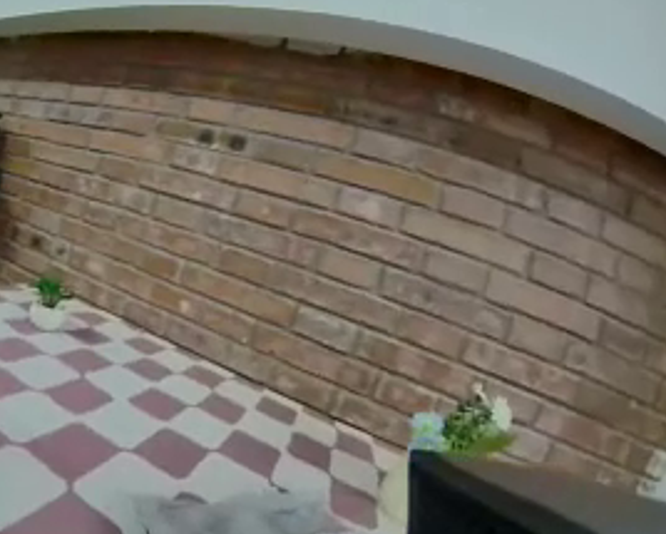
* **depth at the point at (456,120):** 72.6 cm.
* **depth at the point at (398,425):** 69.6 cm.
* **real distance the point at (311,167) to the point at (398,425):** 50.4 cm.
* **the point at (480,68) depth (from camera):** 65.7 cm.
* **depth at the point at (515,247):** 71.1 cm.
